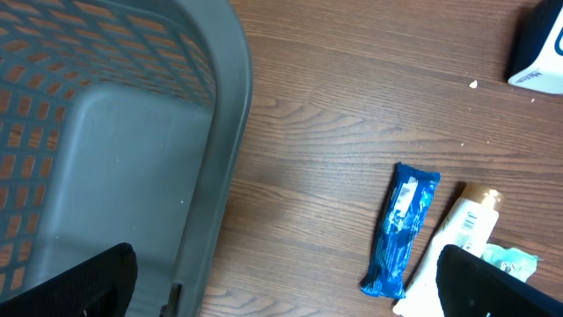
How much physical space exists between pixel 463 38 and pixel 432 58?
5.5cm

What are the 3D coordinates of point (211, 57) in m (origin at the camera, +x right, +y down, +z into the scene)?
(-0.033, -0.047, 0.133)

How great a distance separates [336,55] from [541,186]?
13.92 inches

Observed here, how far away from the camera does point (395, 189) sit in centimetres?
39.4

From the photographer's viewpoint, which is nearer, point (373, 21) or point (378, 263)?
point (378, 263)

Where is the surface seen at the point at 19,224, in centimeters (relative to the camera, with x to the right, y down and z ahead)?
(-33.4, 8.2, 35.9)

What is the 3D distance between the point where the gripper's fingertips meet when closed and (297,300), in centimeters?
36.1

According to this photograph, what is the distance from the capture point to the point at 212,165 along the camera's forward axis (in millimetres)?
130

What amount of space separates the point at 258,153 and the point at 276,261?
6.25 inches

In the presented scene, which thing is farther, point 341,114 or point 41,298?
point 341,114

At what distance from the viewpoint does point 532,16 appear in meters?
0.394

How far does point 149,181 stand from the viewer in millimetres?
411

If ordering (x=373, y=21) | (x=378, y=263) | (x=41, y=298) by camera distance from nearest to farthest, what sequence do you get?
(x=41, y=298) → (x=378, y=263) → (x=373, y=21)

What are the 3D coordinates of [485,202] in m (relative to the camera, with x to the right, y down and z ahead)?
(0.264, 0.057, 0.369)

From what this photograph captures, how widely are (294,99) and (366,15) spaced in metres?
0.163

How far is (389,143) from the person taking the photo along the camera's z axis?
1.356 ft

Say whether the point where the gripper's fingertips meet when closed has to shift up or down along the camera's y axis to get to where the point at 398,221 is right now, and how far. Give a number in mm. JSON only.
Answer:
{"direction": "down", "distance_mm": 50}

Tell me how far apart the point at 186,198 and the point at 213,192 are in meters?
0.304

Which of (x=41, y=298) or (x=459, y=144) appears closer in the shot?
(x=41, y=298)

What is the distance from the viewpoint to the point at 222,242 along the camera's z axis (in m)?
0.414

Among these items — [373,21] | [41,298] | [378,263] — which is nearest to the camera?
[41,298]

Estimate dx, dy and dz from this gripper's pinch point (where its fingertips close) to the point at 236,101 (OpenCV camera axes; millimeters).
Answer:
(-20, -60, 36)

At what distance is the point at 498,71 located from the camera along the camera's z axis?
413mm

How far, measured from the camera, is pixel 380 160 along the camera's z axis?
41.3 cm

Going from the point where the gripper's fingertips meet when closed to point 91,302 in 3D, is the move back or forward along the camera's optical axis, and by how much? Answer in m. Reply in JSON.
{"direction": "back", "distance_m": 0.021}

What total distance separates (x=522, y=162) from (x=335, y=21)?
1.122 ft

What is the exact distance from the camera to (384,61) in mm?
415
